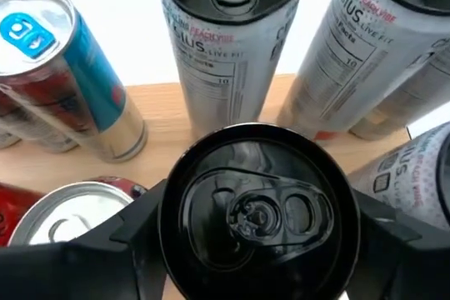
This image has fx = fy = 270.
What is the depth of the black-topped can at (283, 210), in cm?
7.5
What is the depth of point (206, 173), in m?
0.08
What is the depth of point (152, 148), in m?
0.24
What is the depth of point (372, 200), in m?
0.09
